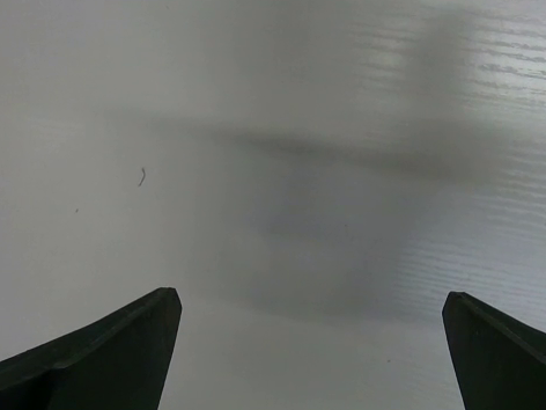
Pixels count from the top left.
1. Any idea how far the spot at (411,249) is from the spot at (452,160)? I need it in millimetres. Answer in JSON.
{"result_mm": 46}
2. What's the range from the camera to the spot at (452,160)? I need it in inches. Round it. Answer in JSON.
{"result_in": 8}
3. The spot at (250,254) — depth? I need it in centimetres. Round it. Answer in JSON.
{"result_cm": 24}
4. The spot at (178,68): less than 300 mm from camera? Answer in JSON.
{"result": true}
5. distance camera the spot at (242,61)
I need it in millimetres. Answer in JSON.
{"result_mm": 211}
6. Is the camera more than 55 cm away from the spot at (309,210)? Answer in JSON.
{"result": false}
